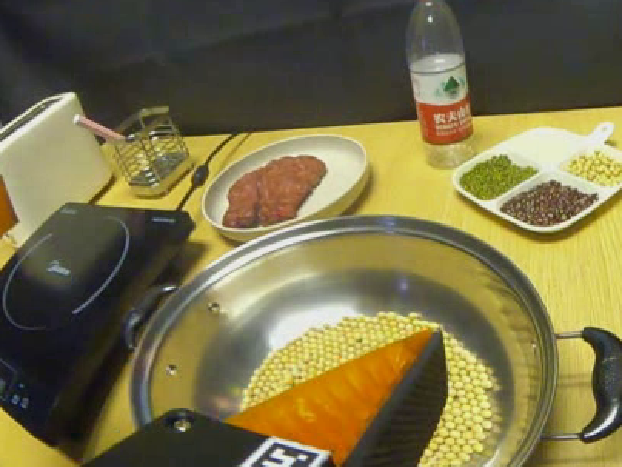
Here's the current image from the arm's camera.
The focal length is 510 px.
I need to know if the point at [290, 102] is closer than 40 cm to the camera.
No
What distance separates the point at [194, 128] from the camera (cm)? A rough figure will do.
I'd estimate 86 cm.
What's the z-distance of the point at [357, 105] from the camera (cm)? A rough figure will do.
That's 72 cm.
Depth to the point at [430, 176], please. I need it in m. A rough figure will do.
Depth: 0.56 m.
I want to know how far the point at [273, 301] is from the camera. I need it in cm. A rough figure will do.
Its depth is about 40 cm.
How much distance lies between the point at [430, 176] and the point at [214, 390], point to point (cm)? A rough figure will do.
It comes to 37 cm.
